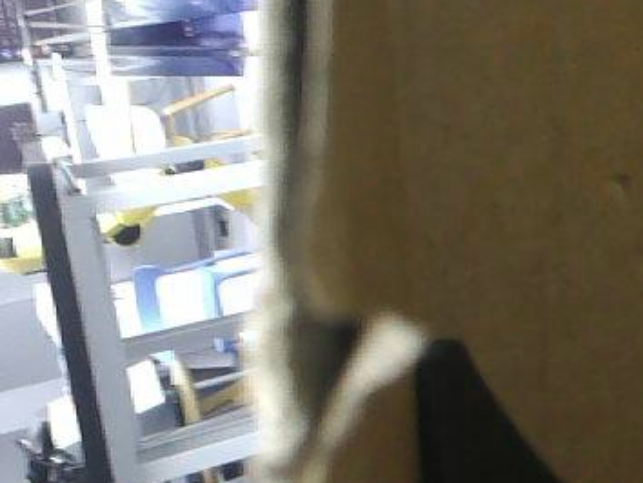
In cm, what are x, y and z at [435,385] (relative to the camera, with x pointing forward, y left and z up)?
(10.2, -1.3, -1.6)

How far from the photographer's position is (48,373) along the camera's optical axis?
12.965 ft

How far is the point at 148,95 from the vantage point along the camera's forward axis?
3219 mm

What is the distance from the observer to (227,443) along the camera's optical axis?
1678 mm

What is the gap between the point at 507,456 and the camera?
0.087 meters

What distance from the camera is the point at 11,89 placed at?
3528 mm

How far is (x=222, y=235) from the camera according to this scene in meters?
3.756

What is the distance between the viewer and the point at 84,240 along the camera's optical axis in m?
1.601

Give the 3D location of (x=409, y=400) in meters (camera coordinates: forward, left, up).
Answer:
(0.103, -0.010, -0.018)

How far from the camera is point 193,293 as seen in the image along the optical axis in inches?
128.45

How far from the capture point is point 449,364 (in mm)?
107

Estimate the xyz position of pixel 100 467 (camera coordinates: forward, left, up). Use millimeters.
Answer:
(1612, 371, -382)
